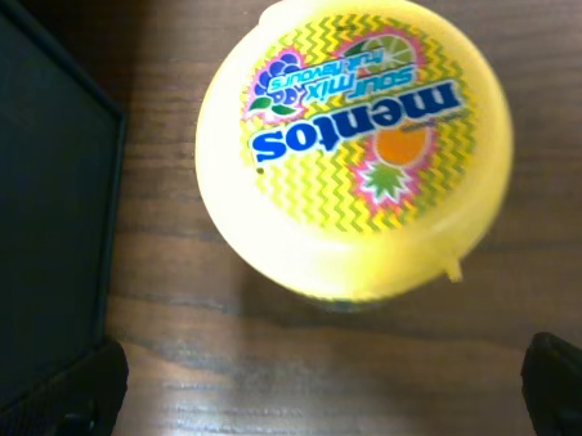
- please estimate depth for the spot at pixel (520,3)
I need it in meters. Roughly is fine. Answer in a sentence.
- The distance between the lens and the spot at pixel (520,3) is 0.17 meters.
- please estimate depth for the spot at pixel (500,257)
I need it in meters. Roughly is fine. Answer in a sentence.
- The distance between the lens and the spot at pixel (500,257) is 0.14 meters.
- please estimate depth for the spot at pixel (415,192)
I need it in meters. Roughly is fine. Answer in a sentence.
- The distance between the lens and the spot at pixel (415,192) is 0.06 meters.
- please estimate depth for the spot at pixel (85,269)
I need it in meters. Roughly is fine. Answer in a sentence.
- The distance between the lens and the spot at pixel (85,269) is 0.15 meters.
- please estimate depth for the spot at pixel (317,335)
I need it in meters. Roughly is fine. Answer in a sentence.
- The distance between the lens and the spot at pixel (317,335) is 0.15 meters.
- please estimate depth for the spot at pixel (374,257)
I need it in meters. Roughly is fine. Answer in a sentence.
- The distance between the lens and the spot at pixel (374,257) is 0.06 meters.
